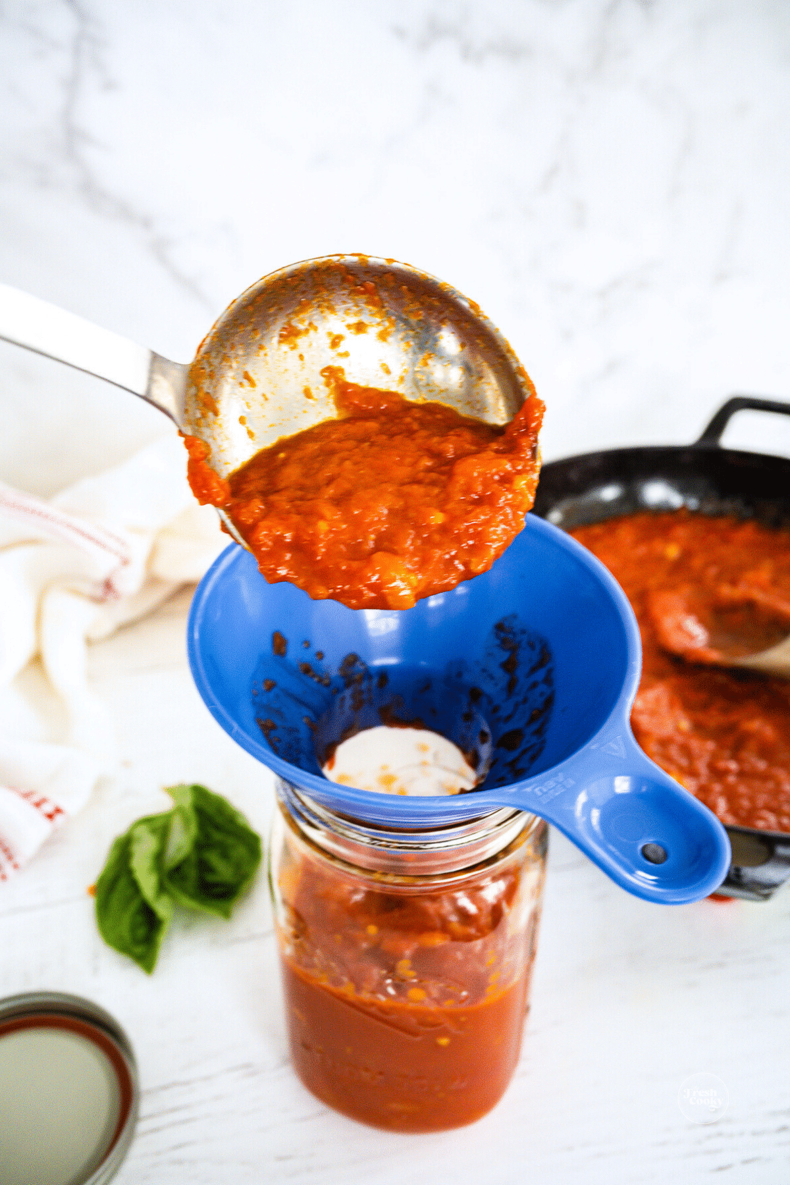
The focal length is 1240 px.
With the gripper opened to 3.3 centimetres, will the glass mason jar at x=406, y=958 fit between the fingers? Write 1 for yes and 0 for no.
0

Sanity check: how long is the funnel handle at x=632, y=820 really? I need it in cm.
5.2 centimetres

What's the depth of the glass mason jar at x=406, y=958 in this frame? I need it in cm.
38.8 centimetres

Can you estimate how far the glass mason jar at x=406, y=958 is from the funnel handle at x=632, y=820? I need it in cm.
10.6 centimetres

